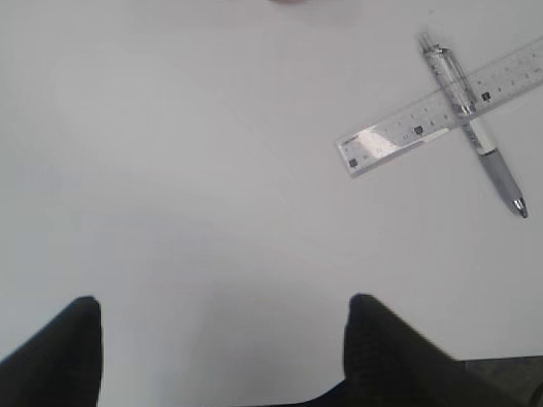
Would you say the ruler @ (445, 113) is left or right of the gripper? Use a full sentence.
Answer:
Aligning the TCP with the ruler @ (445, 113) requires a shift to the right.
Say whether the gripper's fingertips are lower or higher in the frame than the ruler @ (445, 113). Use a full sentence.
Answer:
The gripper's fingertips are lower in the frame.
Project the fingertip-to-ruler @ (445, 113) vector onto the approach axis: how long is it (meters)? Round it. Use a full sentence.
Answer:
The along-axis distance from the fingertips to the ruler @ (445, 113) works out to 0.25 m.
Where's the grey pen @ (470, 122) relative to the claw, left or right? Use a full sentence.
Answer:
To line up with the grey pen @ (470, 122), the gripper must shift right.
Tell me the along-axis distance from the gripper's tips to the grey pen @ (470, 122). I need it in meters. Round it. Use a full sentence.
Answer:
Ignoring sideways offset, the grey pen @ (470, 122) is ahead of the fingertips along the gripper's axis by 0.25 m.
